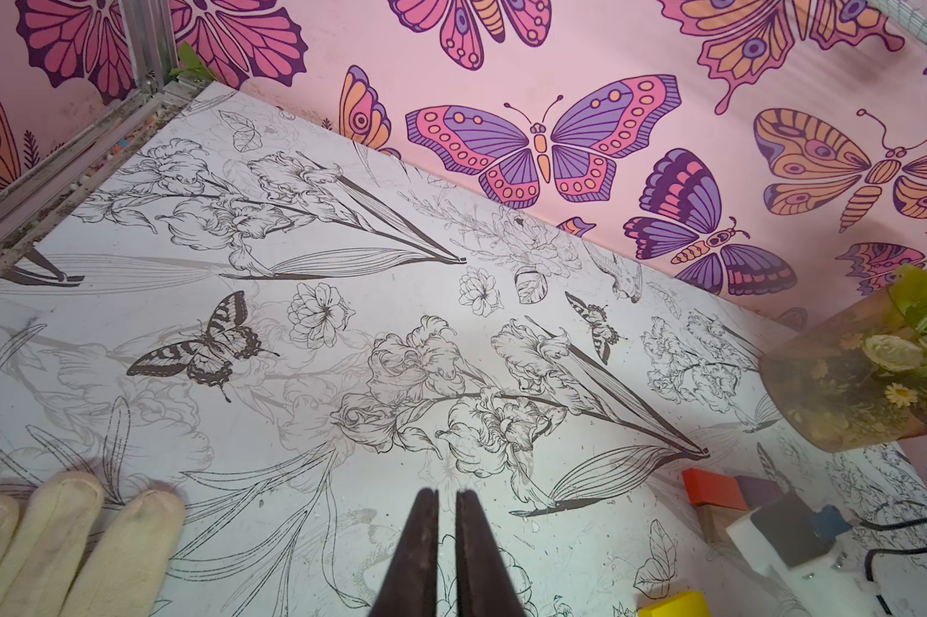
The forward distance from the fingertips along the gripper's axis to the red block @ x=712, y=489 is 188 mm.
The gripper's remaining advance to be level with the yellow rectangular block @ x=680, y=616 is 89 mm.
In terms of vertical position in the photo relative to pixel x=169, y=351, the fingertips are further down.
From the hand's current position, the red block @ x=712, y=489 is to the right.
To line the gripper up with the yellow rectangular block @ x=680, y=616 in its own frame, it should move 180 mm right and 245 mm down.
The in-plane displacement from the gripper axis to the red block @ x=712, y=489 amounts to 266 mm right and 237 mm down.
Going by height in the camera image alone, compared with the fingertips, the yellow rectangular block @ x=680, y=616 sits lower.
